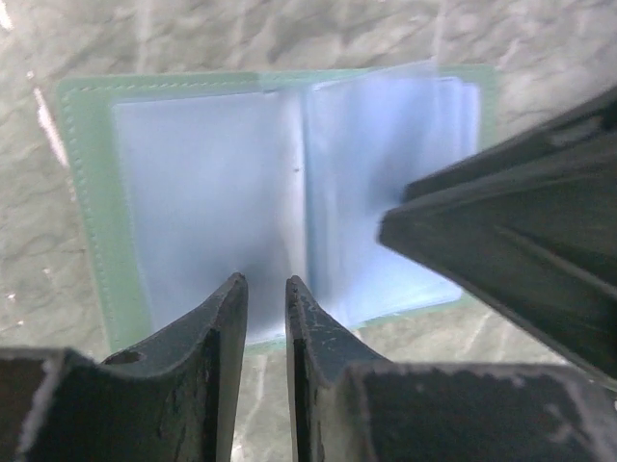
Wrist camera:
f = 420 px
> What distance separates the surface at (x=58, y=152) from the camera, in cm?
12.2
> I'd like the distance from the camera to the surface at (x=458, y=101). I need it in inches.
6.7
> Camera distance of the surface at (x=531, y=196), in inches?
4.4
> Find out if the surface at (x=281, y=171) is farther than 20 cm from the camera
No.
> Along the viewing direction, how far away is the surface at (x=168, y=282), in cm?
14.3
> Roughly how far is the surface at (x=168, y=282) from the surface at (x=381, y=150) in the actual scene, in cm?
9.2
